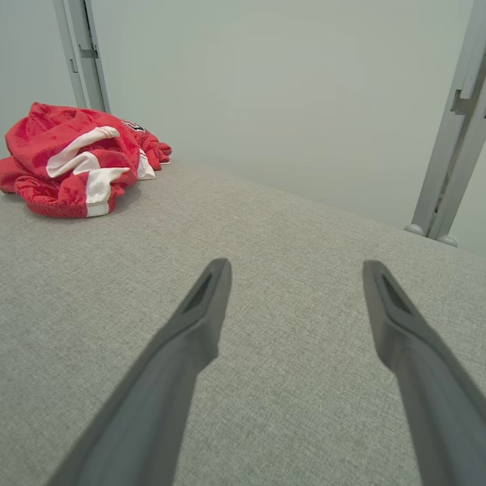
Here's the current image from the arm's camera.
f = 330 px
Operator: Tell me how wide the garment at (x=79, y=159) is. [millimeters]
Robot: 164
